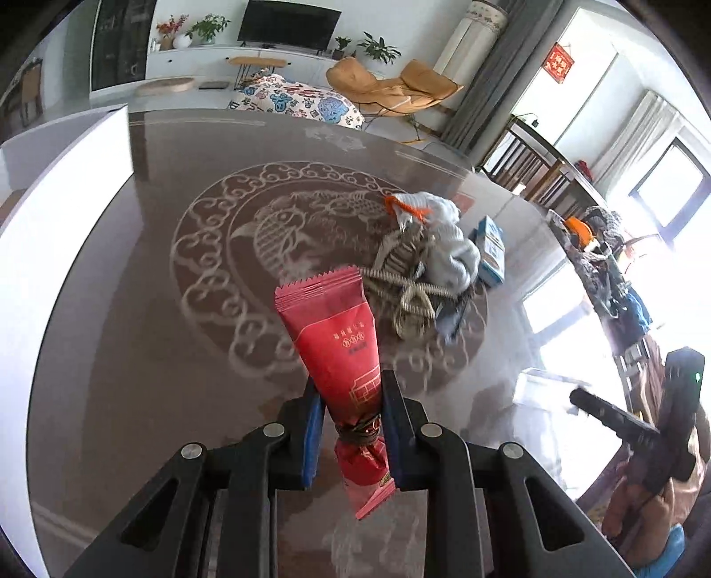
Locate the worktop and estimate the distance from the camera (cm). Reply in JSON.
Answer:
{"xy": [133, 311], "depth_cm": 16.8}

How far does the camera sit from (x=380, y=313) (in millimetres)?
247

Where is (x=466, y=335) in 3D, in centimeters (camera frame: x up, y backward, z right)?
(-2.8, -27.1, 12.5)

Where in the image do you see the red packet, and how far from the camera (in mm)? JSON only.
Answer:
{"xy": [336, 343], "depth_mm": 96}

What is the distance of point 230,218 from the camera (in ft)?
0.81

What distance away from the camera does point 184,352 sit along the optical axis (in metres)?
0.17

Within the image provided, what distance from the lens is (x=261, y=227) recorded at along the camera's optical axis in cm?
25.3

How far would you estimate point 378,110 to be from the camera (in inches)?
53.11

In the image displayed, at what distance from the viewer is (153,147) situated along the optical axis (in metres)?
0.27

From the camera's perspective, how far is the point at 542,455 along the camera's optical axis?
0.732 feet

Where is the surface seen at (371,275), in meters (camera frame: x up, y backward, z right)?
(0.030, -0.251, 0.020)

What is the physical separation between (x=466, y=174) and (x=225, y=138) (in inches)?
20.47

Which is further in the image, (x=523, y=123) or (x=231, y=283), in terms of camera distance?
(x=523, y=123)

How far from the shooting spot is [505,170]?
1.79 meters

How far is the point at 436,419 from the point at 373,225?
22.0 cm

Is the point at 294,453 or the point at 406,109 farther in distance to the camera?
the point at 406,109

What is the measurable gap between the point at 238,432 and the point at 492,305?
312mm

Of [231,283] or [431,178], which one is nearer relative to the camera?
[231,283]
